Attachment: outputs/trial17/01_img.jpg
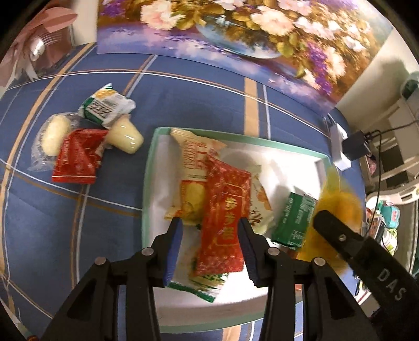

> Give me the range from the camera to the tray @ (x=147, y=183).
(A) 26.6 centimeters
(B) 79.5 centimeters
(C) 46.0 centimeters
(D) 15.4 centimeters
(D) 15.4 centimeters
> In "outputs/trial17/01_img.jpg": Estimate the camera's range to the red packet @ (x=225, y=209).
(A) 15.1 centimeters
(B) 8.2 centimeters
(A) 15.1 centimeters
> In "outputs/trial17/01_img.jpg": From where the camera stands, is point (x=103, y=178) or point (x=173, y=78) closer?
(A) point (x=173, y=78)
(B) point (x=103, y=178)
(B) point (x=103, y=178)
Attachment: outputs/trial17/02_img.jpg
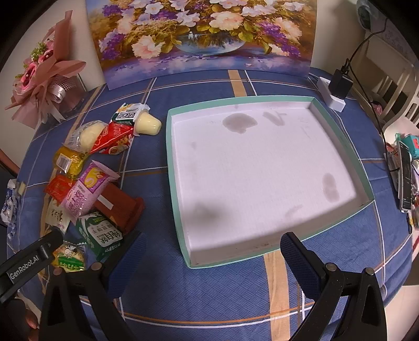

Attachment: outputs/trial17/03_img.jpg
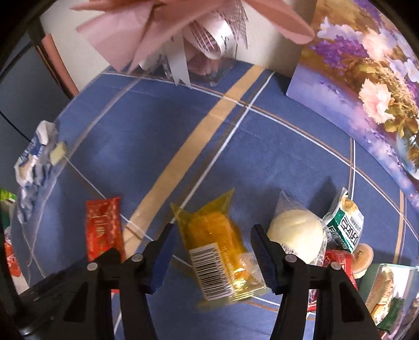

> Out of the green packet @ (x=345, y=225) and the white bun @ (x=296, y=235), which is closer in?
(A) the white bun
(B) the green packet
(A) the white bun
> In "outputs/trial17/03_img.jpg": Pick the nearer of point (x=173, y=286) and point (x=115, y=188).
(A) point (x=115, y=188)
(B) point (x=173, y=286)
(B) point (x=173, y=286)
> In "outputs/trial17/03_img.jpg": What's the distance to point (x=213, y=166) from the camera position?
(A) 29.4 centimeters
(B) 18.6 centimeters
(B) 18.6 centimeters
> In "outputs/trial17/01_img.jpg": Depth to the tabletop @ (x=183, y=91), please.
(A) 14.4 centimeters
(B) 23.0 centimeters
(B) 23.0 centimeters
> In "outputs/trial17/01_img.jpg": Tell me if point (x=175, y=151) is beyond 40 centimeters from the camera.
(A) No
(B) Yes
(A) No
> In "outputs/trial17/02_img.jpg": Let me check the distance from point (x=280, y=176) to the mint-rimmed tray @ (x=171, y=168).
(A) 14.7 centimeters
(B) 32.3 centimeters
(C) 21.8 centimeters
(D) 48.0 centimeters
(A) 14.7 centimeters
